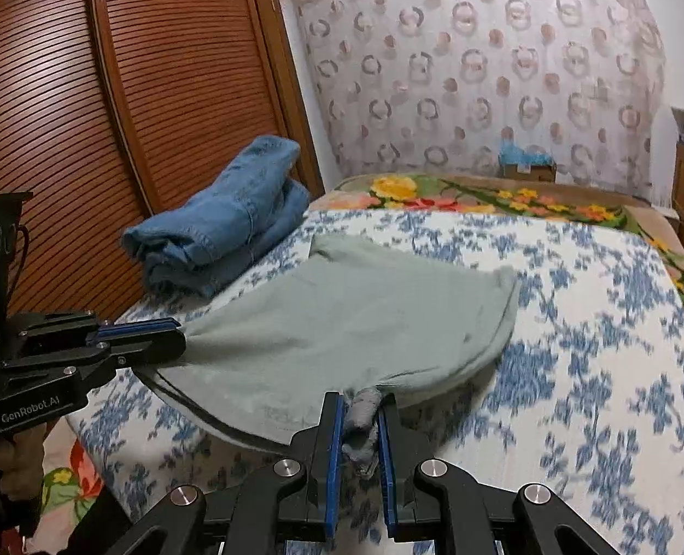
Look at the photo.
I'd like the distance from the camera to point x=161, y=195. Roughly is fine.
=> About 93 cm
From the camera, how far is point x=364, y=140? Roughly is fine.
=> About 227 cm
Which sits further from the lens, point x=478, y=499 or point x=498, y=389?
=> Point x=498, y=389
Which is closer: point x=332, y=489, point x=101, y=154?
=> Point x=332, y=489
